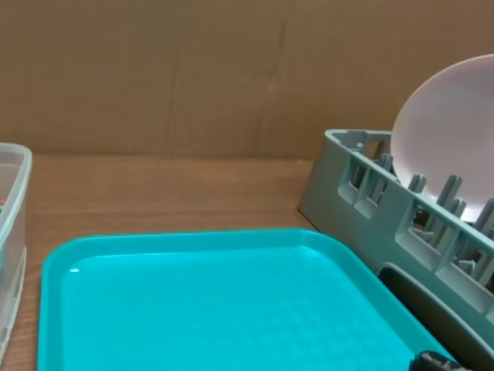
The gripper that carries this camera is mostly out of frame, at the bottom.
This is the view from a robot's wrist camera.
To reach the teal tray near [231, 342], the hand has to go right.
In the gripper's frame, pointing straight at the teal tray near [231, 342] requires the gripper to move down.
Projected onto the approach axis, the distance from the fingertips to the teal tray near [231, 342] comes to 18.6 centimetres.
